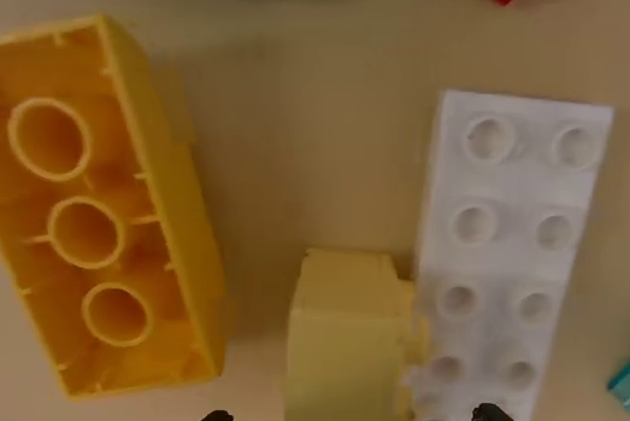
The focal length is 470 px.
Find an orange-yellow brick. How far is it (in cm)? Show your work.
Position in the image: (186, 229)
Edge pixels: (40, 29), (136, 390)
Apparent span = √((136 - 40)² + (390 - 29)²) = 374 px
Actual span ≈ 6.6 cm
Distance = focal length · actual span / apparent span = 470 · 6.6 / 374 = 8.3 cm
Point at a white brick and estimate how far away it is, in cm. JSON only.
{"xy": [505, 212], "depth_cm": 10.0}
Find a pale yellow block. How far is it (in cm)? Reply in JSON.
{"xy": [340, 380], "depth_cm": 8.5}
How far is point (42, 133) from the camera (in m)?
0.08
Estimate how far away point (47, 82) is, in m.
0.08
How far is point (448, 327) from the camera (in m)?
0.11
